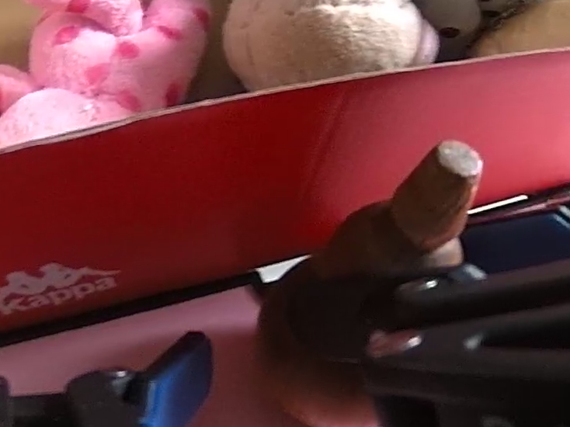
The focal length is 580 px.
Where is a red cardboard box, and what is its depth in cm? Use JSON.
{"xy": [241, 123], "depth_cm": 11.5}
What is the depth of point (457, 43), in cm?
22.6
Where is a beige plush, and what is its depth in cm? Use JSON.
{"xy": [327, 23], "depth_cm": 17.7}
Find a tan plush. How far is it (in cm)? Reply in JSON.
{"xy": [560, 15], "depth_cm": 19.4}
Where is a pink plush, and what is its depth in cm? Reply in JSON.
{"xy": [102, 39], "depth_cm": 19.2}
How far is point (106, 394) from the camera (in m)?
0.090
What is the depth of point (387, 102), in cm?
12.7
